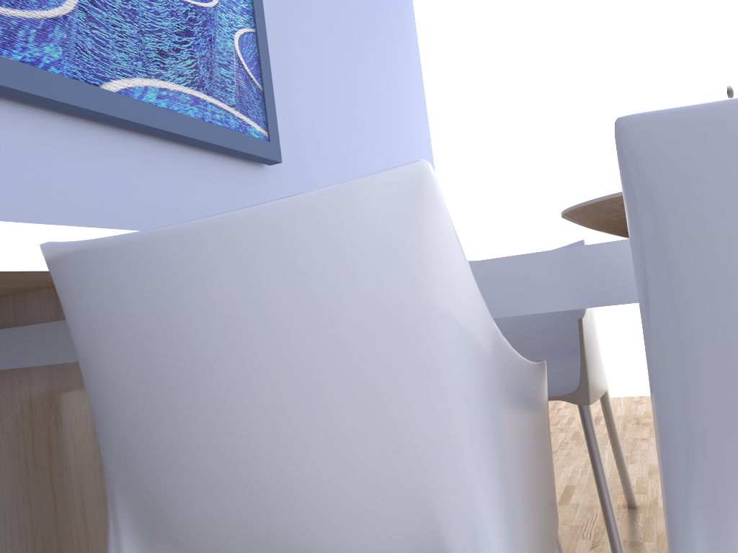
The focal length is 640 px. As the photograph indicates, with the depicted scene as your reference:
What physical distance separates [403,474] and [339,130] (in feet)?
7.83

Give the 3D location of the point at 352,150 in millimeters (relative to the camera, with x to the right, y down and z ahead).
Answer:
(-76, -567, 2867)

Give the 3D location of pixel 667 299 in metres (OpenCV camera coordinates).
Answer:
(0.21, 0.02, 0.44)

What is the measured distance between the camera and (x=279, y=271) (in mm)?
507

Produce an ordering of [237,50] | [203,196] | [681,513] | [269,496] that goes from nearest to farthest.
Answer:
[681,513] < [269,496] < [203,196] < [237,50]

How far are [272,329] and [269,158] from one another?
1.65 meters

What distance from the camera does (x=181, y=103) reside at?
5.67 feet

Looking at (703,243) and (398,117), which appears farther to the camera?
(398,117)

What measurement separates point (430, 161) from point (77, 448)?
3.11 m

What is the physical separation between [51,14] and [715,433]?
4.83 ft

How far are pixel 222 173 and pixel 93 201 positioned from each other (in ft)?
1.73

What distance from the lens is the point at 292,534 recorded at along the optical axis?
1.82 feet

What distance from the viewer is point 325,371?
0.52 m

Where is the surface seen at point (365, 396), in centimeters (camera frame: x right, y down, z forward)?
(0, 10, 52)

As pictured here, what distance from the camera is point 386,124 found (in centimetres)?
330

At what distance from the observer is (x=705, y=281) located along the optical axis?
1.38 ft

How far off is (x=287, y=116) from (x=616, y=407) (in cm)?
220

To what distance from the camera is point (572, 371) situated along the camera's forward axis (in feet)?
5.83

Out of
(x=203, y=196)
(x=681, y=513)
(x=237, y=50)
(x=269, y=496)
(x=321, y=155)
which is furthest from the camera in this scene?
(x=321, y=155)

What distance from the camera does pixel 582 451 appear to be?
8.30 feet

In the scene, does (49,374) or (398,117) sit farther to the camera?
(398,117)

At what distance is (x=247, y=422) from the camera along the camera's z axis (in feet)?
1.76
